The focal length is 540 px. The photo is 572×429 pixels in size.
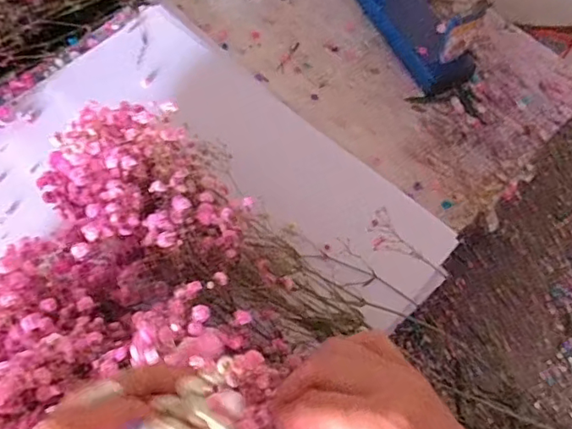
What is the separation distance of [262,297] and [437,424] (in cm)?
16.9

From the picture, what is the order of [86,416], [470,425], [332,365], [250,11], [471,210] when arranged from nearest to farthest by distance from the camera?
[86,416], [332,365], [471,210], [250,11], [470,425]

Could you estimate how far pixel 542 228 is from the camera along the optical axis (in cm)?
124.6

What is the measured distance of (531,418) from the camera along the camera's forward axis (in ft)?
3.509

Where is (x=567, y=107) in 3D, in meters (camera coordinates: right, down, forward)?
(0.335, -0.127, 0.630)

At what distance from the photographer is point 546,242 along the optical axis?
1.230 m

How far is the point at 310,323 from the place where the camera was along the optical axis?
418 millimetres

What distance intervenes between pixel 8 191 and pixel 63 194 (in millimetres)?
129

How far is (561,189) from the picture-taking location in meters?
1.298

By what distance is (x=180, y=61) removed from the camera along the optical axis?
0.634 metres

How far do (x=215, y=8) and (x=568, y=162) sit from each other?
3.402ft

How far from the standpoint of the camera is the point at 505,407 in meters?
1.086

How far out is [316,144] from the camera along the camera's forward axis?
23.23 inches

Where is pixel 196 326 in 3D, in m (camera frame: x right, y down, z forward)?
(-0.056, 0.071, 0.349)

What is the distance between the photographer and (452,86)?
0.623 m

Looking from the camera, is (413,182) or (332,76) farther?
(332,76)

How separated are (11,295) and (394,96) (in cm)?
44.8

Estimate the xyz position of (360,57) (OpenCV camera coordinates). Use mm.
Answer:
(90, -192, 651)

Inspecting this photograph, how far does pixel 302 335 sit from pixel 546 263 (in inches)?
38.51

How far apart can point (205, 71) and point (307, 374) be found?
0.432m

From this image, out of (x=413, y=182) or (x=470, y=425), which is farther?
(x=470, y=425)

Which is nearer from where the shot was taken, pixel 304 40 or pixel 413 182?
pixel 413 182

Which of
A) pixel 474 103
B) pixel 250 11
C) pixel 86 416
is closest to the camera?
pixel 86 416
